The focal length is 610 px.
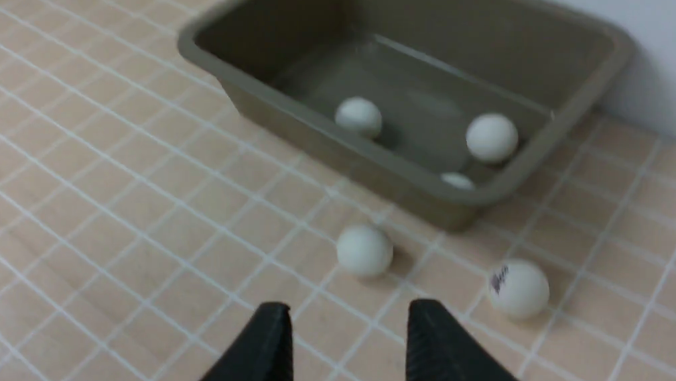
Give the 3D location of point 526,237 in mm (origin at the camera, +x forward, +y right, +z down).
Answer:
(457, 141, 35)

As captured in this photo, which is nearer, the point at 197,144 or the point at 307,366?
the point at 307,366

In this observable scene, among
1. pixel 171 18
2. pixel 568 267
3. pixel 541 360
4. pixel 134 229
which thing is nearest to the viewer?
pixel 541 360

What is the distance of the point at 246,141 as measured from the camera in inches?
21.16

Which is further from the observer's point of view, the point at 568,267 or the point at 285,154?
the point at 285,154

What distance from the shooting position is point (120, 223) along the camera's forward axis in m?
0.485

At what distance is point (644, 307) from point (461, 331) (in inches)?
14.63

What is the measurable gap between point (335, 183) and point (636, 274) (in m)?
0.232

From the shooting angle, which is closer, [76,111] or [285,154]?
[285,154]

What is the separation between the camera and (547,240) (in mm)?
455

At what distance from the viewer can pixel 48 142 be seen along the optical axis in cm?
54.7

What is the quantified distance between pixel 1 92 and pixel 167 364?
35.5 centimetres

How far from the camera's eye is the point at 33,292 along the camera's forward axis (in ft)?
1.468

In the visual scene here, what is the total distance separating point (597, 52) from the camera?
0.479 m

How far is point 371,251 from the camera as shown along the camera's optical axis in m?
0.417

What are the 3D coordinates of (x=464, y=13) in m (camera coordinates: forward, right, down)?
(0.541, 0.112, -0.157)

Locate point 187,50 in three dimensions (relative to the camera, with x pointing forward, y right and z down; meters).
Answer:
(0.482, -0.120, -0.111)

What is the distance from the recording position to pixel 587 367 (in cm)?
39.0

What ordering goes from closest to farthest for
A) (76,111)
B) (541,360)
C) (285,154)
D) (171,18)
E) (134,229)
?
1. (541,360)
2. (134,229)
3. (285,154)
4. (76,111)
5. (171,18)

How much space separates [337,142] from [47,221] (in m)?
0.251

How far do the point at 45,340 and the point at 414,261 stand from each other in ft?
0.873

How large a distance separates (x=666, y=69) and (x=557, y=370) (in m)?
0.255

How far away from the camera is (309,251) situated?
459mm
